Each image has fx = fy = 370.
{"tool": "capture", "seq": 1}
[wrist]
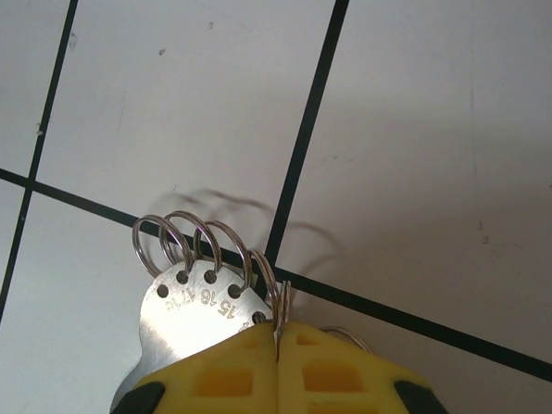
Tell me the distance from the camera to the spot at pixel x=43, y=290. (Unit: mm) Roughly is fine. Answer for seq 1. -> ~132 millimetres.
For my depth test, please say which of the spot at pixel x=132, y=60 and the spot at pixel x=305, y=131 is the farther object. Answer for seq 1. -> The spot at pixel x=132, y=60.
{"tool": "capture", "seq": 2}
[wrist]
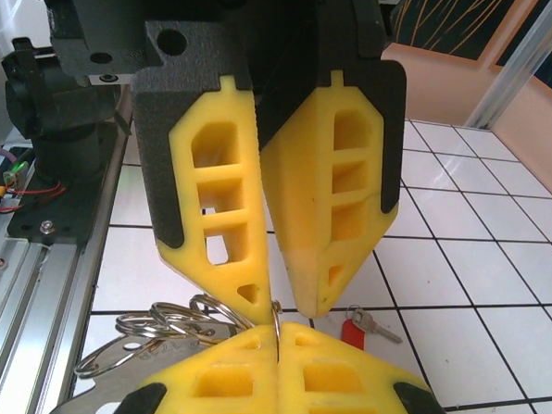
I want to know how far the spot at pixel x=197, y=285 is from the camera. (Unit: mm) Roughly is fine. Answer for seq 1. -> ~109 millimetres.
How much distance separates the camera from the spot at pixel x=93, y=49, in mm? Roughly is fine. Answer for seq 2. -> ~88 millimetres.
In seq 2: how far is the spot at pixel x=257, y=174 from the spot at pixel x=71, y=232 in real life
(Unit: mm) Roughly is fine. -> ~329 millimetres.
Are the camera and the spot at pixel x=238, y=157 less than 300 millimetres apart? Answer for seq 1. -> Yep.
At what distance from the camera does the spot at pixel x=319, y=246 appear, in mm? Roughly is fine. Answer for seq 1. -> ~101 millimetres.
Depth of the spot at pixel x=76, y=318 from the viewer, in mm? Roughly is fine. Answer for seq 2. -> ~300 millimetres.
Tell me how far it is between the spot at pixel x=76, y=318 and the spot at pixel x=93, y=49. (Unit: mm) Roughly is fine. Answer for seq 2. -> ~278 millimetres.
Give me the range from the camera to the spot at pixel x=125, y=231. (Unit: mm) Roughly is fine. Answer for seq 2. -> ~374 millimetres.
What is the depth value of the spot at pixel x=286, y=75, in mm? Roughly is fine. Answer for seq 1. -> ~106 millimetres.
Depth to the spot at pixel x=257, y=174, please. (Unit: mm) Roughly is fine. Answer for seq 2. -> ~88 millimetres.
